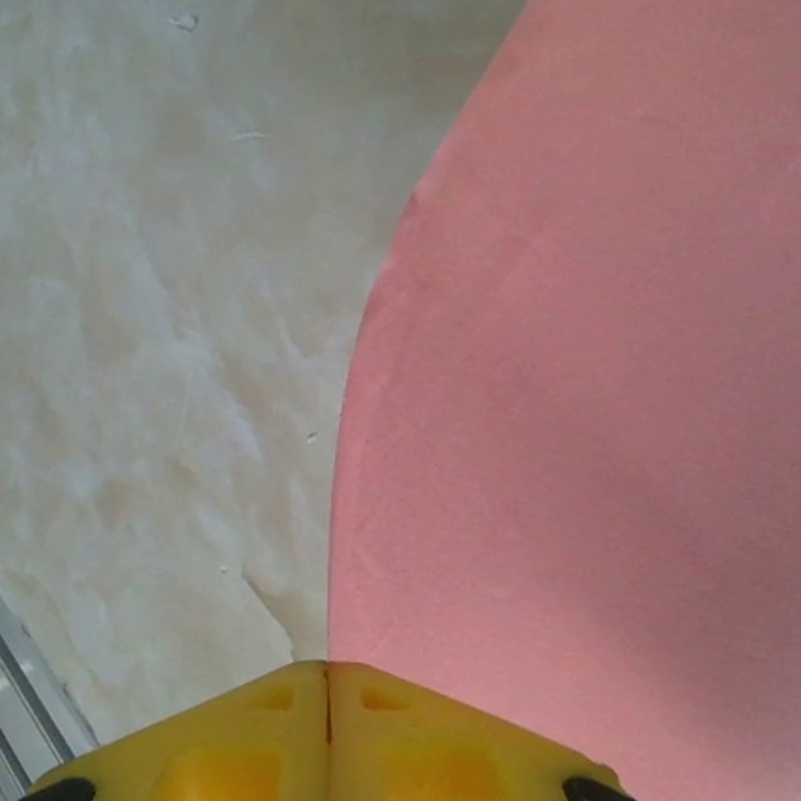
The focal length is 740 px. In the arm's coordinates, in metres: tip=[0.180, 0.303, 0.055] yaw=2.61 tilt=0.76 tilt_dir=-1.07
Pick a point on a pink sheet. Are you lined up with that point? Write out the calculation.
Pink sheet: pixel (626, 508)
Spot straight below the gripper: (484, 609)
Offset right in the picture: about 0.024 m
Offset up in the picture: about 0.021 m
Picture right, in the arm's axes = (cos(yaw), sin(yaw)) = (cos(2.61), sin(2.61)) = (-0.862, 0.507)
Picture up, in the arm's axes = (-sin(yaw), cos(yaw)) = (-0.507, -0.862)
Move = offset right * picture right + offset up * picture up = 0.024 * (-0.862, 0.507) + 0.021 * (-0.507, -0.862) = (-0.031, -0.006) m
Goal = tip + move = (0.180, 0.303) + (-0.031, -0.006) = (0.149, 0.297) m
Length of the move = sqrt((-0.031)^2 + (-0.006)^2) = 0.032 m
Lined up (within 0.02 m)? 0.032 >= 0.02, so no
